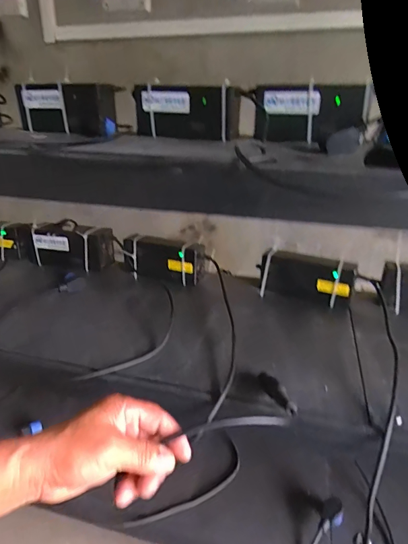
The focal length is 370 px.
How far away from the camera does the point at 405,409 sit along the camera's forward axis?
46.9 cm

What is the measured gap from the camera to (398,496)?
0.650 meters

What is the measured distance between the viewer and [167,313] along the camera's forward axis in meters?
0.637

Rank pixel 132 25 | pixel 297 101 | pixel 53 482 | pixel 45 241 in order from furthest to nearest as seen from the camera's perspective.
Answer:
pixel 132 25 → pixel 45 241 → pixel 297 101 → pixel 53 482

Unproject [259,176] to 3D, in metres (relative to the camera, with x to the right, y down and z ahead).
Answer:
(0.051, -0.087, 0.341)

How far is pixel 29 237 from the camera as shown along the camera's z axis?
85.5 cm

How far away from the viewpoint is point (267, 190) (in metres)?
0.351

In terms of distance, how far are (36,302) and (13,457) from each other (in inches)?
17.35

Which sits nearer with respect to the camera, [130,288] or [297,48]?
[130,288]

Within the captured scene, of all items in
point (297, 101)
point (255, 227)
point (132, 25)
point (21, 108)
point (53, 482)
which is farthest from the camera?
point (255, 227)

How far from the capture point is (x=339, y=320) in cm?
66.9

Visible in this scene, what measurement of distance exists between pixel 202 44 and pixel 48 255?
848 mm

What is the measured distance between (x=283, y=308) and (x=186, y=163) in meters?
0.424

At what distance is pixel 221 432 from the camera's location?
2.472 feet

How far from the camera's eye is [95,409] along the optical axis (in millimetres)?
330

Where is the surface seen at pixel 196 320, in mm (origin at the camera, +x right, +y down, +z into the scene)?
(-13, 87, 669)

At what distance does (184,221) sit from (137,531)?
948mm

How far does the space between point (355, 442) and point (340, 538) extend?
26.6 cm

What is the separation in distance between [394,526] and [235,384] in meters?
0.390

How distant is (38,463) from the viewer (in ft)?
0.976

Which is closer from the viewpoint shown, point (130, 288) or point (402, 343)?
point (402, 343)

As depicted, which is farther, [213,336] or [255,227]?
[255,227]

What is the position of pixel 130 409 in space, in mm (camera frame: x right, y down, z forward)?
(-68, 126, 345)
